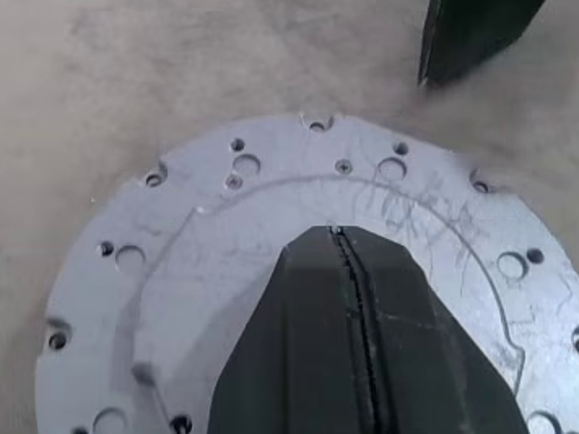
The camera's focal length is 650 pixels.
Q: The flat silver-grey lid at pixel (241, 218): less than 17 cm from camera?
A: yes
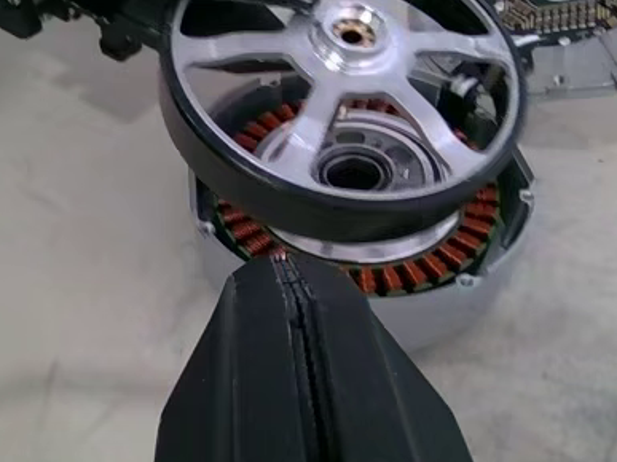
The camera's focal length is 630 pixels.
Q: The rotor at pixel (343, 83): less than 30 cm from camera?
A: yes
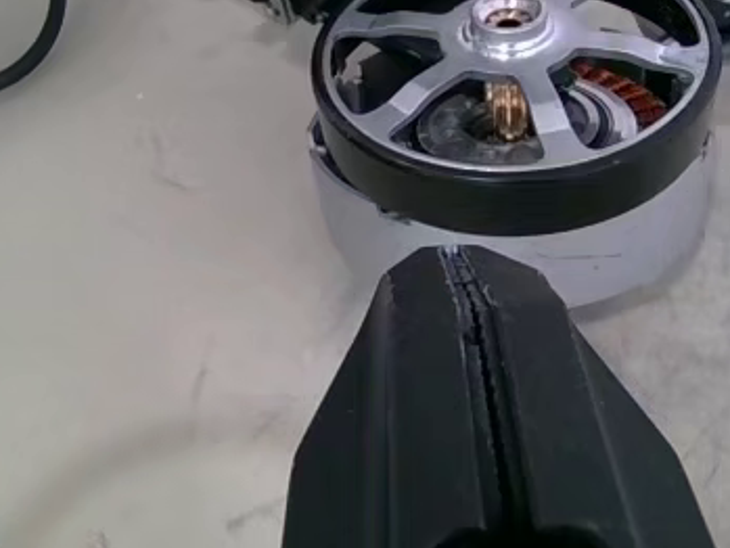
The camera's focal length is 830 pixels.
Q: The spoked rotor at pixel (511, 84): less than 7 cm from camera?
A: no
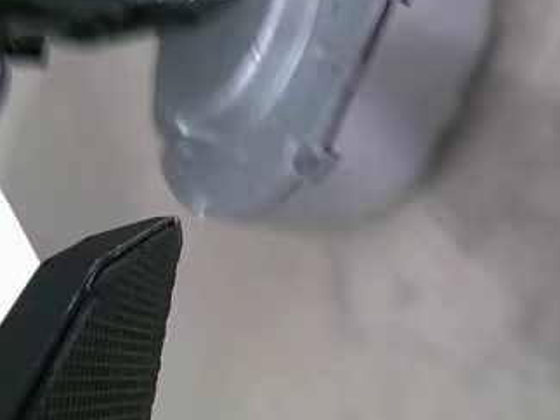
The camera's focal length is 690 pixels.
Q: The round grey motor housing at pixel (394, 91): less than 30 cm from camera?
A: yes
